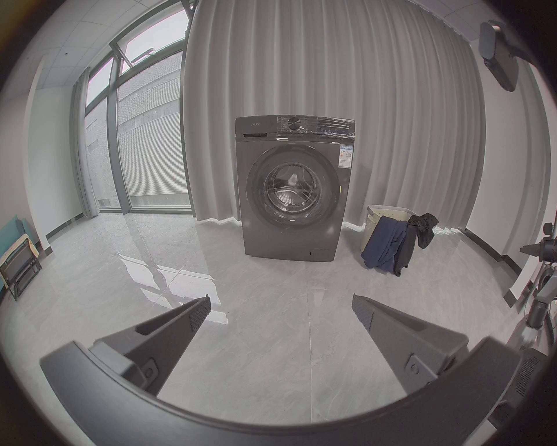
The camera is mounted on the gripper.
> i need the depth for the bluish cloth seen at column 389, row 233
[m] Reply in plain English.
Seen from the camera, the bluish cloth seen at column 389, row 233 lies at a depth of 0.751 metres.
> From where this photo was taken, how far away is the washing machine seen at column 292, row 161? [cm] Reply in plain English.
The washing machine seen at column 292, row 161 sits 71.9 centimetres from the camera.
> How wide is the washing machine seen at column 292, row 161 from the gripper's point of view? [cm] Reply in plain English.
The estimated width of the washing machine seen at column 292, row 161 is 59.1 centimetres.
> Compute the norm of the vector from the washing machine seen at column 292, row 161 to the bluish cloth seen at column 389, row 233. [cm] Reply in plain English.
The distance separating the washing machine seen at column 292, row 161 and the bluish cloth seen at column 389, row 233 is roughly 67.5 centimetres.
